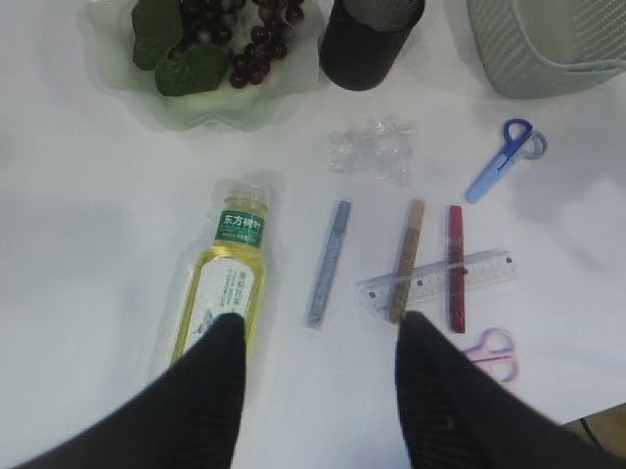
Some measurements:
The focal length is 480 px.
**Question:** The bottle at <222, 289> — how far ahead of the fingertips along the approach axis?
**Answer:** 0.245 m

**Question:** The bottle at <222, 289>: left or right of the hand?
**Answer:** Left

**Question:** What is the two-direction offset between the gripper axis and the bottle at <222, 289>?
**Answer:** Left 0.078 m, then down 0.123 m

